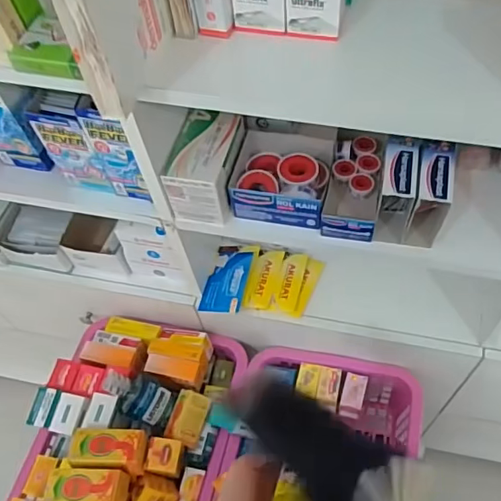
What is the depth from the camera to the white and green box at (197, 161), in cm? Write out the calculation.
Edges: (210, 112), (189, 221)
Actual span parallel to the image plane ≈ 14.8 cm
Apparent span = √((210 − 189)² + (221 − 112)²) = 111 px
Focal length ≈ 500 px
Depth = focal length × actual span ÷ apparent span = 500 × 14.8 ÷ 111 = 66.7 cm
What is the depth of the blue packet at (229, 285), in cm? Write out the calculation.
Edges: (237, 250), (220, 314)
Actual span parallel to the image plane ≈ 11.3 cm
Apparent span = √((237 − 220)² + (314 − 250)²) = 66 px
Depth = focal length × actual span ÷ apparent span = 500 × 11.3 ÷ 66 = 85.6 cm
